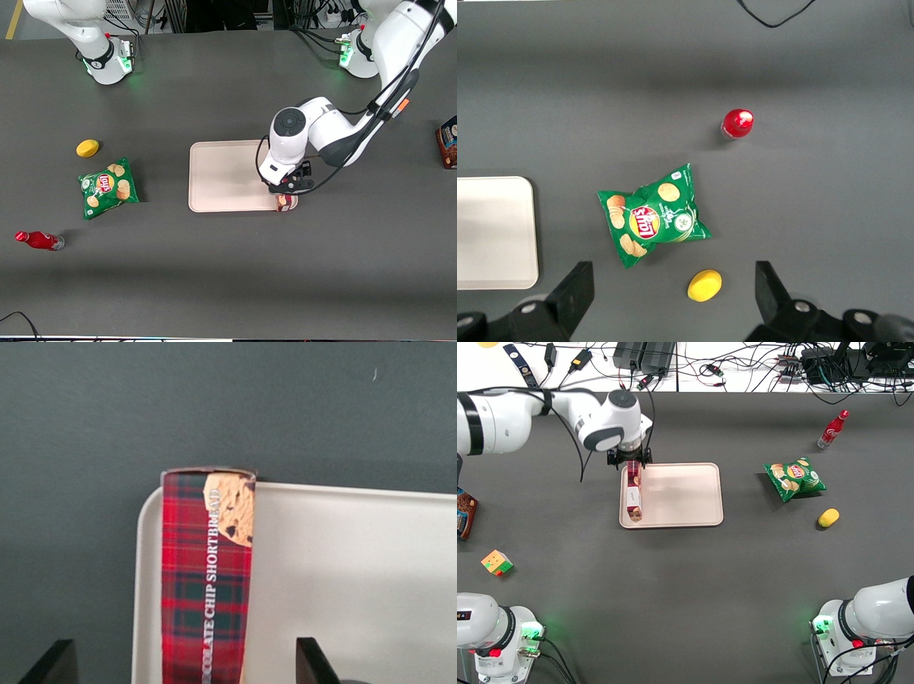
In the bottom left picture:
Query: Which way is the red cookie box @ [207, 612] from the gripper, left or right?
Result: The red cookie box @ [207, 612] is positioned to the gripper's right.
